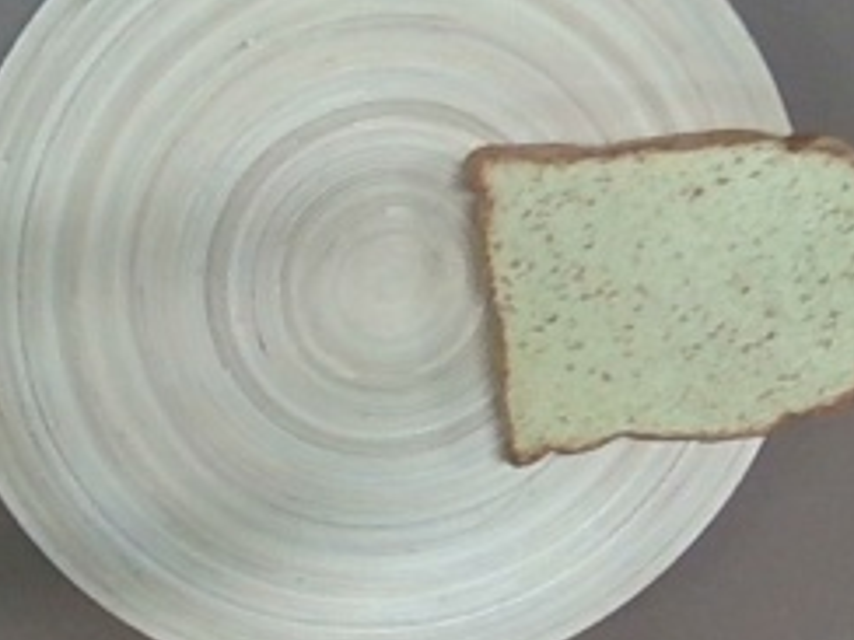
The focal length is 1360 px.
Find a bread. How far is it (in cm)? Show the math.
Pixel: (684, 285)
Edge pixels: (672, 139), (708, 438)
Apparent size = sqrt((708 - 672)^2 + (438 - 139)^2) = 301 px
Physical size ≈ 10.8 cm
Depth = focal length * physical size / apparent size = 1360 * 10.8 / 301 = 48.8 cm
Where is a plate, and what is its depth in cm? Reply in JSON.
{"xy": [215, 309], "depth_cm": 47.9}
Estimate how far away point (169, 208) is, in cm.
46.0
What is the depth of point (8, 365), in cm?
44.9
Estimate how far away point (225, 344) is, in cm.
48.5
